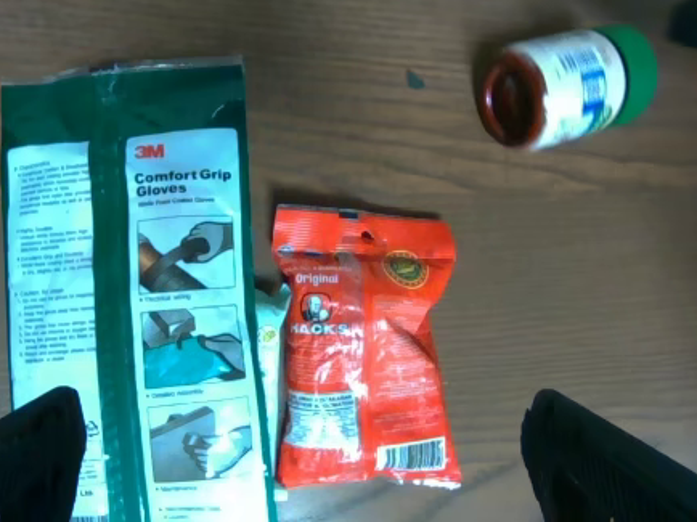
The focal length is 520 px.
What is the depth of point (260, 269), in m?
0.31
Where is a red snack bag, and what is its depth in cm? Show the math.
Pixel: (366, 264)
Endpoints: (363, 212), (369, 477)
Apparent size = sqrt((369 - 363)^2 + (477 - 212)^2) = 265 px
True size ≈ 15.3 cm
Depth = focal length * true size / apparent size = 520 * 15.3 / 265 = 30.0 cm
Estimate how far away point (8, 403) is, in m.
0.28
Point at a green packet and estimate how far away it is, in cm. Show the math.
Pixel: (124, 135)
Endpoints: (8, 306), (252, 289)
Apparent size = sqrt((252 - 8)^2 + (306 - 289)^2) = 245 px
True size ≈ 13.1 cm
Depth = focal length * true size / apparent size = 520 * 13.1 / 245 = 27.8 cm
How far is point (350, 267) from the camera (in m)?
0.30
